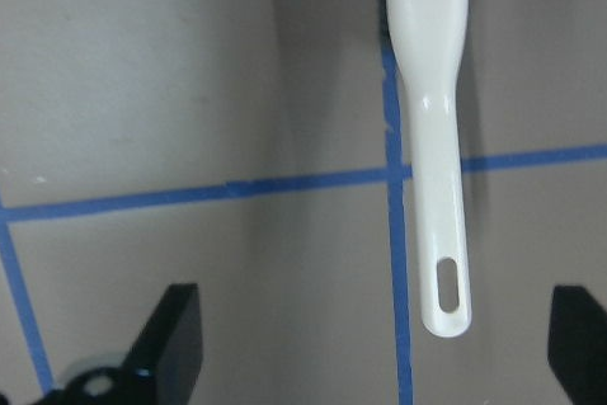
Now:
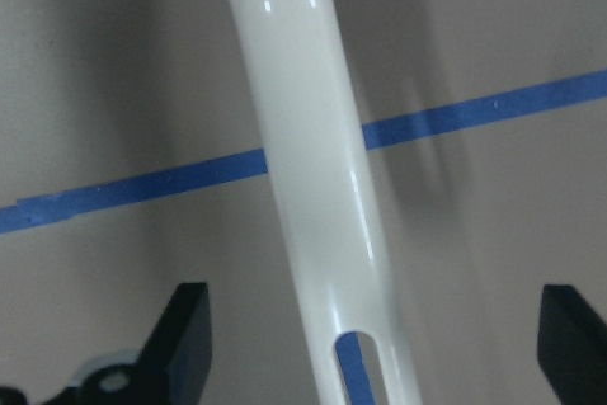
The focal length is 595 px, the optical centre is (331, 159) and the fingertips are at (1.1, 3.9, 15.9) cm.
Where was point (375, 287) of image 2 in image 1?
[458, 238]
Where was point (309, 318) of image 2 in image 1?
[425, 246]
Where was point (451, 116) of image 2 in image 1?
[484, 163]
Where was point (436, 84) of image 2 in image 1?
[478, 144]
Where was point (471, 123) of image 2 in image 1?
[495, 168]
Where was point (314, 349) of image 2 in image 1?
[422, 265]
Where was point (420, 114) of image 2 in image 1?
[467, 160]
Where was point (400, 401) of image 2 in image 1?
[463, 295]
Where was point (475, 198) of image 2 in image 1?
[491, 213]
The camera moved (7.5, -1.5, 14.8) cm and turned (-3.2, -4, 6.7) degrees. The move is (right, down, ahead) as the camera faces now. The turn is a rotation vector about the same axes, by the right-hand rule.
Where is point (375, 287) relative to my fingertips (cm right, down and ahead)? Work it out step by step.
In image 1: (458, 238)
Lens distortion: small
Corrected for the turn = (458, 238) rotated by (3.2, 4, -6.7) degrees = (508, 188)
Disparity in x = 508 - 375 = 133 px
Pixels from centre = 508 - 331 = 177 px
Depth = (focal length * move right - pixels from centre * move ahead) / disparity = (595 * 7.5 - 177 * 14.8) / 133 = (4462.5 - 2619.6) / 133 = 1842.9 / 133 = 13.9 cm
Right of the camera = (x - centre x) * depth / focal length = (375 - 331) * 13.9 / 595 = 1.0 cm
Down from the camera = (y - centre y) * depth / focal length = (287 - 159) * 13.9 / 595 = 3.0 cm
Offset = (right, down, depth) - fingertips = (1.0, 3.0, 13.9) - (1.1, 3.9, 15.9) = (-0.1, -0.9, -2.0) cm
Would closing now pinch that exact spot? maybe
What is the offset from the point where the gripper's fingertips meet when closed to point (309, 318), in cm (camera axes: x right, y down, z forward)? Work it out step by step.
In image 1: (425, 246)
Lens distortion: small
Corrected for the turn = (425, 246) rotated by (3.2, 4, -6.7) degrees = (475, 199)
Disparity in x = 475 - 309 = 166 px
Pixels from centre = 475 - 331 = 144 px
Depth = (focal length * move right - pixels from centre * move ahead) / disparity = (595 * 7.5 - 144 * 14.8) / 166 = (4462.5 - 2131.2) / 166 = 2331.3 / 166 = 14.0 cm
Right of the camera = (x - centre x) * depth / focal length = (309 - 331) * 14.0 / 595 = -0.5 cm
Down from the camera = (y - centre y) * depth / focal length = (318 - 159) * 14.0 / 595 = 3.7 cm
Offset = (right, down, depth) - fingertips = (-0.5, 3.7, 14.0) - (1.1, 3.9, 15.9) = (-1.6, -0.2, -1.9) cm
Would closing now pinch that exact spot? yes
